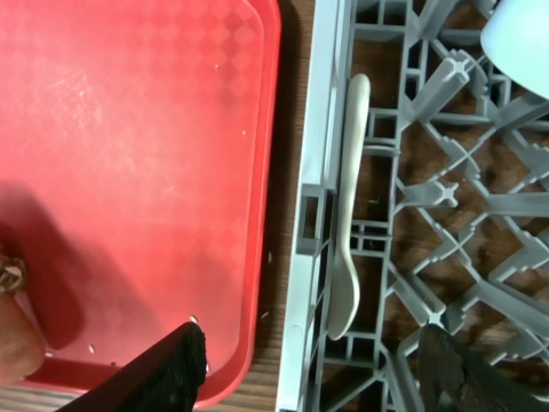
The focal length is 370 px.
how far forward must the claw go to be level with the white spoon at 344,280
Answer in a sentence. The forward distance from the fingertips along the gripper's pointing direction to the white spoon is 0.111 m.
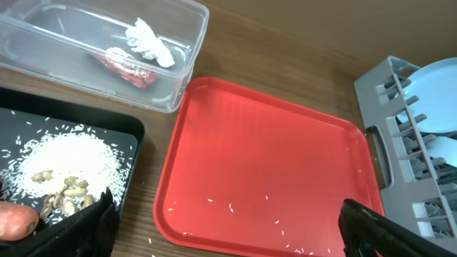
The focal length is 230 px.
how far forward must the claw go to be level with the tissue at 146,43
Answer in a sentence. The forward distance from the fingertips along the gripper's pointing direction to the tissue at 146,43 is 0.372 m.
